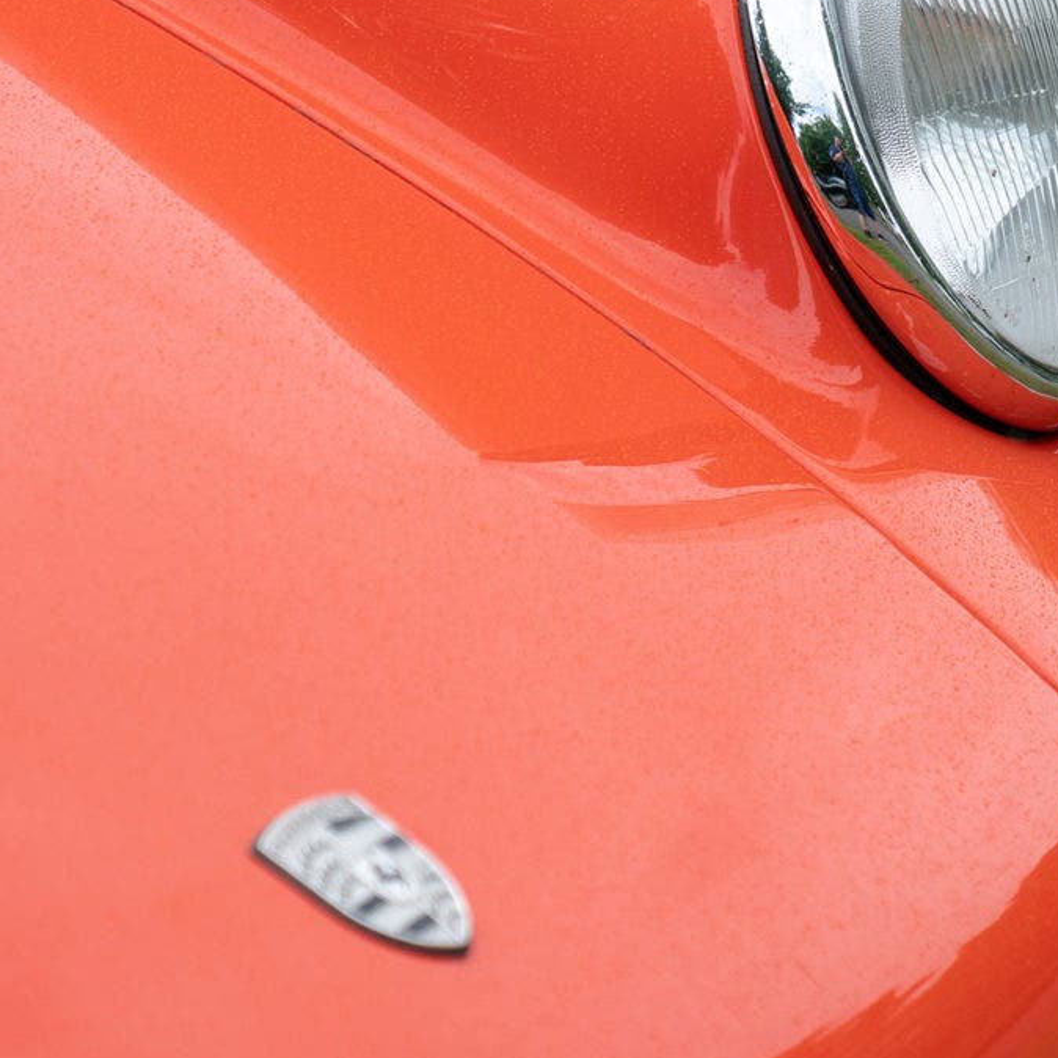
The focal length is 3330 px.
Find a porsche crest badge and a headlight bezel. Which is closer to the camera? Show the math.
Porsche crest badge: at (369, 871), depth: about 90.5 cm
Headlight bezel: at (843, 129), depth: about 111.4 cm
Comparison: 90.5 < 111.4
Closer: porsche crest badge
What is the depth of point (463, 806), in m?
0.93
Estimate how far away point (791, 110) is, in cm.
112.0
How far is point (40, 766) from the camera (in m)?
0.91
